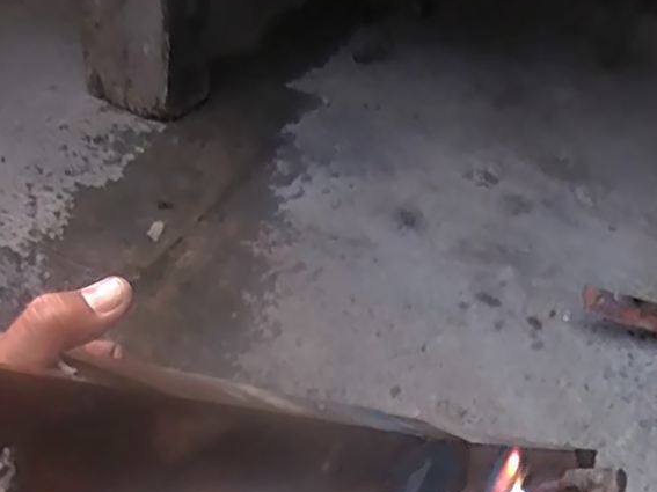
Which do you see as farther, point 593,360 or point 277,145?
point 277,145

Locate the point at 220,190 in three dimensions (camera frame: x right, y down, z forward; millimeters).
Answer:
(-186, -96, 1207)

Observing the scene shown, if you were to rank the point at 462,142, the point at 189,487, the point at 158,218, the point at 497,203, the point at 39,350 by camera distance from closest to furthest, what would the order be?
the point at 39,350 → the point at 189,487 → the point at 158,218 → the point at 497,203 → the point at 462,142

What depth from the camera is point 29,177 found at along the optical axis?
1.15 m

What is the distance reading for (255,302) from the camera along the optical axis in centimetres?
99.6

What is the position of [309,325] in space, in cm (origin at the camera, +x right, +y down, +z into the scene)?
(-2.6, 11.0, 96.7)

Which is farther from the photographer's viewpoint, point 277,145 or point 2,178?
point 277,145

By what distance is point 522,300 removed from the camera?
3.479ft

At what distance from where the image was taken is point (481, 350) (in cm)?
97.2

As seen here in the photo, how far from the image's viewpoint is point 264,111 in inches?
56.40

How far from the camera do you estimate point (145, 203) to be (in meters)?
1.15

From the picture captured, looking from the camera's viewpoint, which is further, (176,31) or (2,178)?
(176,31)

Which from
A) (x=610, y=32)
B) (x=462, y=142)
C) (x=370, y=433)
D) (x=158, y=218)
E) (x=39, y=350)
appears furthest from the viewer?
(x=610, y=32)

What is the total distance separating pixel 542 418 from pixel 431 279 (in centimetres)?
26.6

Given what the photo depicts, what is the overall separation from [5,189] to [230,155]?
15.57 inches

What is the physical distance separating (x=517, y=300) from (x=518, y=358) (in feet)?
0.39

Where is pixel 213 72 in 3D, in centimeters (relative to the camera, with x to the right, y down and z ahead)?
(-23.7, -35.7, 144.8)

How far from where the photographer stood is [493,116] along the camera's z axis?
147.2cm

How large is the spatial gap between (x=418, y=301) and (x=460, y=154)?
44.2 centimetres

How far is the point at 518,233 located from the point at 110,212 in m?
0.67

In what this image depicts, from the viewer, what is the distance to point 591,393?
932mm

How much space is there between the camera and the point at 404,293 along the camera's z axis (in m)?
1.03

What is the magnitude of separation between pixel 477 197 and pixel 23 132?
2.645 ft
